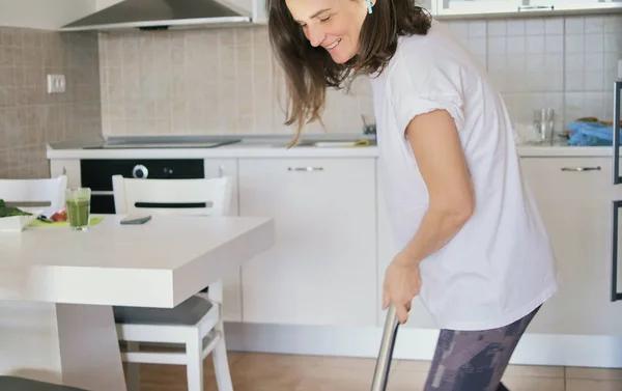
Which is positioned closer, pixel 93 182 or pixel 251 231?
pixel 251 231

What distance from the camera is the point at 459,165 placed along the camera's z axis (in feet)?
4.72

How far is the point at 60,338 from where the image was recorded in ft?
7.21

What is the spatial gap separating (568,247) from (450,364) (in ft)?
6.81

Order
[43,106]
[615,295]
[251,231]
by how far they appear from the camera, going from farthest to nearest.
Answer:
[43,106]
[615,295]
[251,231]

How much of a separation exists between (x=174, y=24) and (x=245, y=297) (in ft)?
4.00

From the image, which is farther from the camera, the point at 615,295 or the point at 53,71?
the point at 53,71

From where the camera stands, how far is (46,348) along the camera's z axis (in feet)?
7.22

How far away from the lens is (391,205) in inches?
65.1

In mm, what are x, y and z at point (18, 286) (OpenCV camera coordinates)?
(-645, 201, 1968)

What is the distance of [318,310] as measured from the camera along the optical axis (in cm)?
374

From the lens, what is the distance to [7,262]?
202 cm

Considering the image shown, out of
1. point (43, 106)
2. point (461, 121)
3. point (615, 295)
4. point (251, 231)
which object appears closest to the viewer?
point (461, 121)

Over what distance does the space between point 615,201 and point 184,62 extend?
6.97 feet

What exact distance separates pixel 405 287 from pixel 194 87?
2953 mm

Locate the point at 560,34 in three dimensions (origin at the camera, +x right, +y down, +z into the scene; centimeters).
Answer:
(108, -70, 389)

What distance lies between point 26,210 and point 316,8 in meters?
1.60

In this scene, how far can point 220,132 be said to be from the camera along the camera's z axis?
4305 millimetres

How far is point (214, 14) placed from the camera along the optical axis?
3838 millimetres

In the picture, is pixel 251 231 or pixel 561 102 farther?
pixel 561 102

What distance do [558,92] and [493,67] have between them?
0.30 m

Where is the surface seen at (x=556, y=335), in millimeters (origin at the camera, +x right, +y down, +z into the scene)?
(984, 562, 3586)

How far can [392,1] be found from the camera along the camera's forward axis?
154 centimetres
